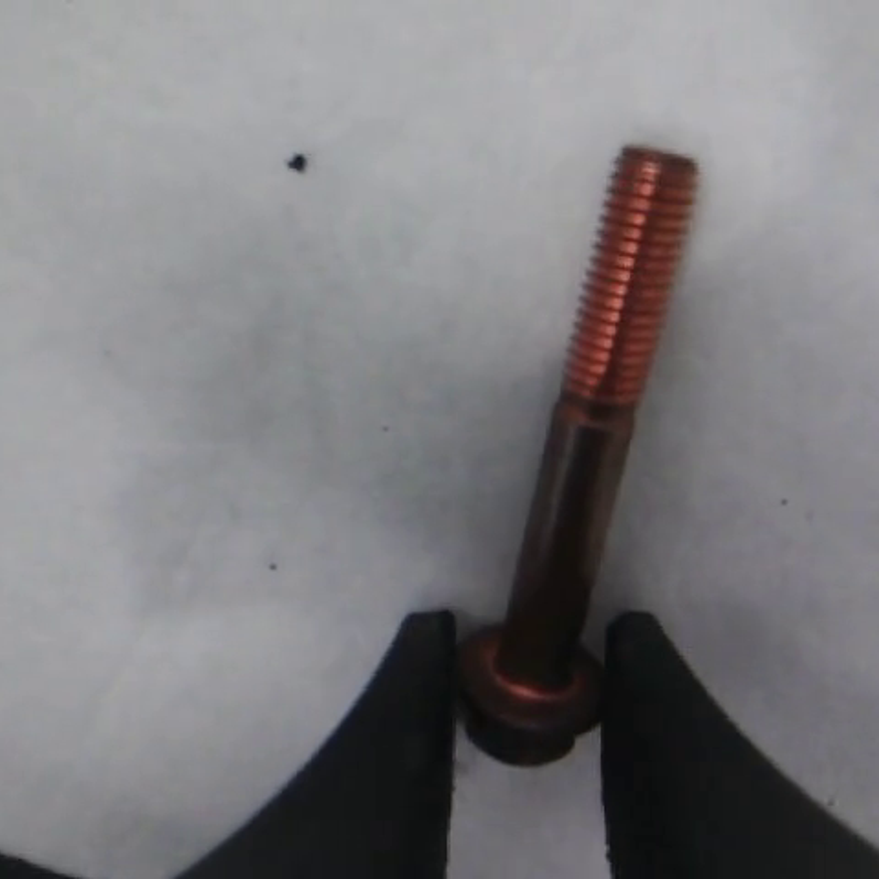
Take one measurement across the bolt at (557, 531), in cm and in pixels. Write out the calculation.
Actual size ≈ 7.1 cm
Edges: (514, 764), (630, 147)
Apparent size = √((630 - 514)² + (764 - 147)²) = 628 px
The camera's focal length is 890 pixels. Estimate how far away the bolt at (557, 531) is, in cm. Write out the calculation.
Distance = focal length · actual size / apparent size = 890 · 7.1 / 628 = 10.1 cm
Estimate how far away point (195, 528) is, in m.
0.113
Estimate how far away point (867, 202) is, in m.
0.100
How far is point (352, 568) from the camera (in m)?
0.117
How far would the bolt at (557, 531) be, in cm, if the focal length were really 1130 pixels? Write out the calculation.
Distance = focal length · actual size / apparent size = 1130 · 7.1 / 628 = 12.8 cm
